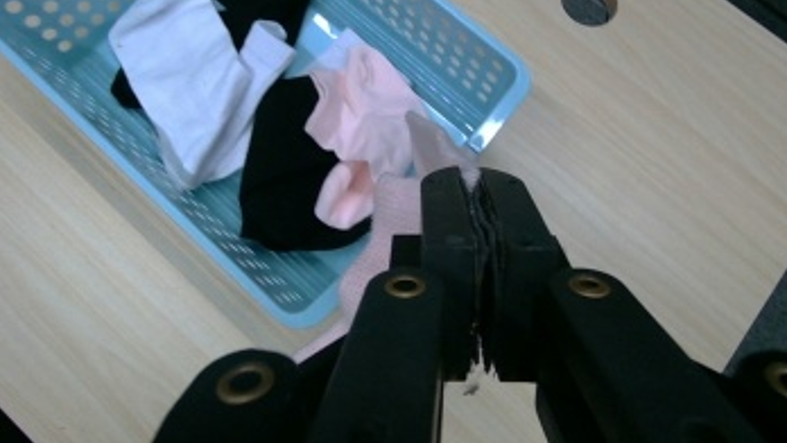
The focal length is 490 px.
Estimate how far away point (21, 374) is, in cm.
32.6
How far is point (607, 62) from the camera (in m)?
0.406
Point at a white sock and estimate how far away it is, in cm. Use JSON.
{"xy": [200, 66], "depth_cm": 35.5}
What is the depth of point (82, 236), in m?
0.348
